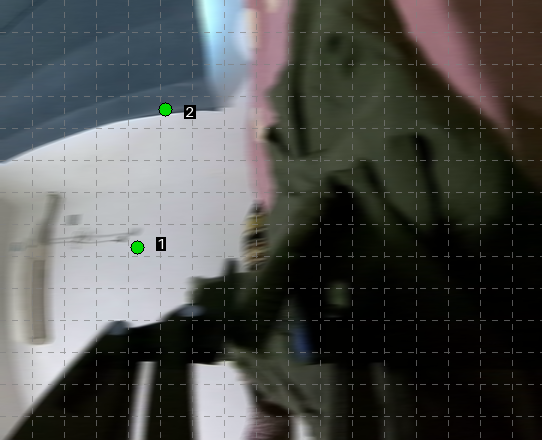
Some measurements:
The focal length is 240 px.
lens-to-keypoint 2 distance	82cm.
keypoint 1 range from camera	127cm.
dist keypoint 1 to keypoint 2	83cm.
